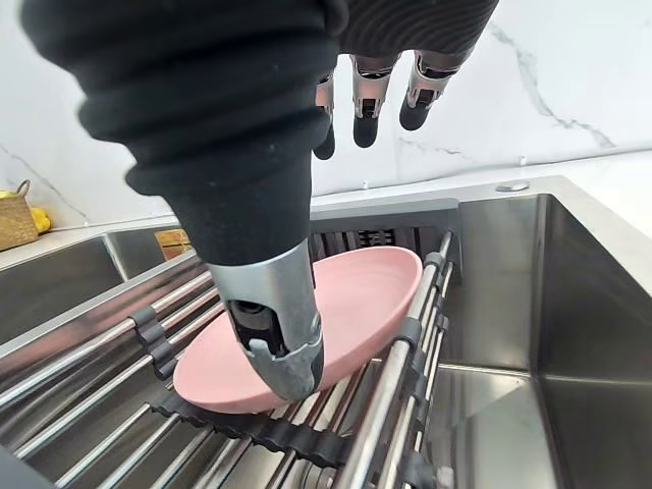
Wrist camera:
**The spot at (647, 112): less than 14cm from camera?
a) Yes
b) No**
b)

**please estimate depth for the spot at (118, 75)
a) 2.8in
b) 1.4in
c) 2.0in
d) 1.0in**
c)

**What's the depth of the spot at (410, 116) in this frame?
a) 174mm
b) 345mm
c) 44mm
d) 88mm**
a)

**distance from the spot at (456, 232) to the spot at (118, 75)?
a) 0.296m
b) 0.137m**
a)

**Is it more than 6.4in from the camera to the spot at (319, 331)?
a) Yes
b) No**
b)

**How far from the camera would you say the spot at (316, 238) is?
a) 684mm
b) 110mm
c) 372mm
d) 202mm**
c)

